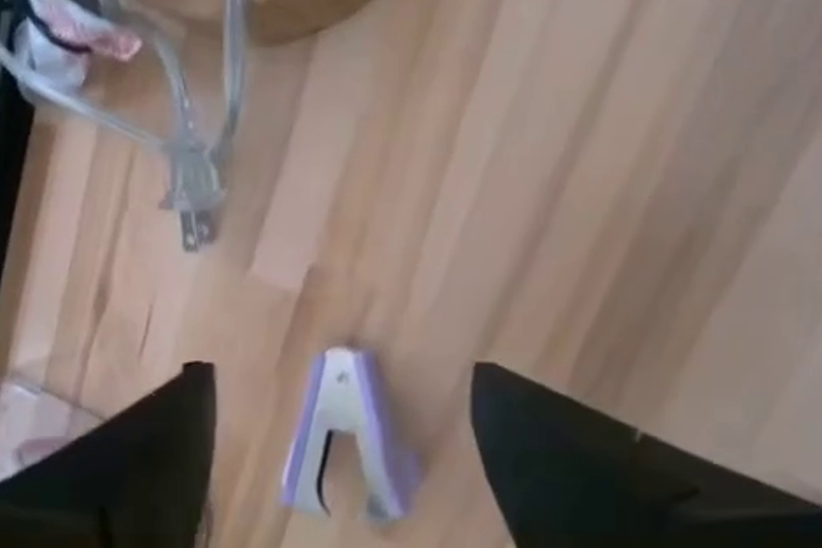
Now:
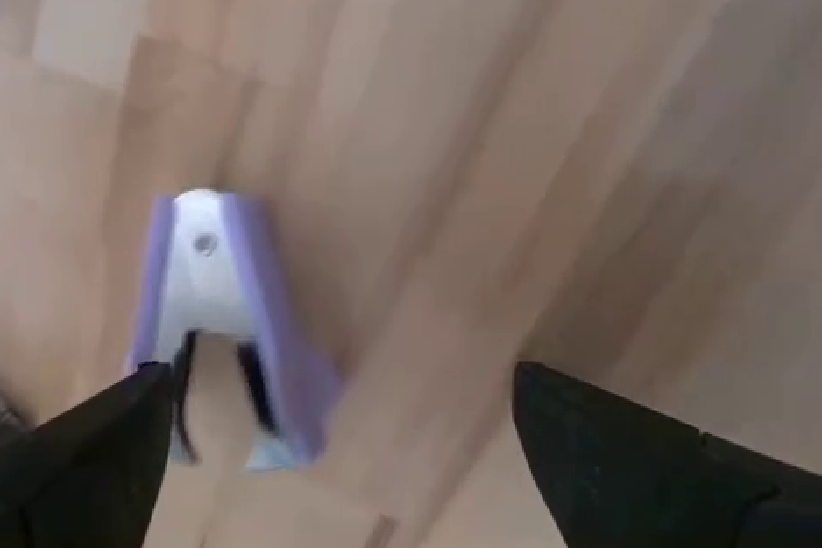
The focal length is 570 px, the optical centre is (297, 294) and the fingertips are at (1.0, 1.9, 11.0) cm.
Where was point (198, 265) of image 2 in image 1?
[337, 390]
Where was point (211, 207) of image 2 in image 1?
[347, 356]
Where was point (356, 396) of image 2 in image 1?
[430, 484]
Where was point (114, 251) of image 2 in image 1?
[281, 385]
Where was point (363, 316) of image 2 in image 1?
[434, 429]
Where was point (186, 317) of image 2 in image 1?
[327, 422]
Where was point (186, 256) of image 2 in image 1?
[331, 385]
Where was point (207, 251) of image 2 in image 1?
[343, 382]
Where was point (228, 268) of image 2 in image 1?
[354, 391]
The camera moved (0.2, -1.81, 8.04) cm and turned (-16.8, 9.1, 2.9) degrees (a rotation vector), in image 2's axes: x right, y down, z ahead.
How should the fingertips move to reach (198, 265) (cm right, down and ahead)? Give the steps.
Same point in image 1: (337, 390)
Lens distortion: small
Without the rotation = (337, 390) rotated by (16.8, -9.1, -2.9) degrees = (246, 221)
Shift in x = 246 − 198 = 48 px
Pixels from centre = 246 − 297 = -51 px
Depth = (focal length × move right − pixels from centre × move ahead) ÷ shift = (570 × 0.2 − (-51) × 8.04) ÷ 48 = (114 − (-410.04)) ÷ 48 = 524.04 ÷ 48 = 10.9 cm
Right of the camera = (x − centre x) × depth ÷ focal length = (198 − 297) × 10.9 ÷ 570 = -1.9 cm
Down from the camera = (y − centre y) × depth ÷ focal length = (265 − 294) × 10.9 ÷ 570 = -0.6 cm
Offset = (right, down, depth) − fingertips = (-1.9, -0.6, 10.9) − (1.0, 1.9, 11.0) = (-2.9, -2.5, -0.1) cm
Is that point where the fingertips would close? no
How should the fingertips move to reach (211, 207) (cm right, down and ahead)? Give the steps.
Same point in image 1: (347, 356)
Lens distortion: small
Without the rotation = (347, 356) rotated by (16.8, -9.1, -2.9) degrees = (255, 187)
Shift in x = 255 − 211 = 44 px
Pixels from centre = 255 − 297 = -42 px
Depth = (focal length × move right − pixels from centre × move ahead) ÷ shift = (570 × 0.2 − (-42) × 8.04) ÷ 44 = (114 − (-337.68)) ÷ 44 = 451.68 ÷ 44 = 10.3 cm
Right of the camera = (x − centre x) × depth ÷ focal length = (211 − 297) × 10.3 ÷ 570 = -1.6 cm
Down from the camera = (y − centre y) × depth ÷ focal length = (207 − 294) × 10.3 ÷ 570 = -1.6 cm
Offset = (right, down, depth) − fingertips = (-1.6, -1.6, 10.3) − (1.0, 1.9, 11.0) = (-2.6, -3.5, -0.7) cm
Is that point where the fingertips would close? no
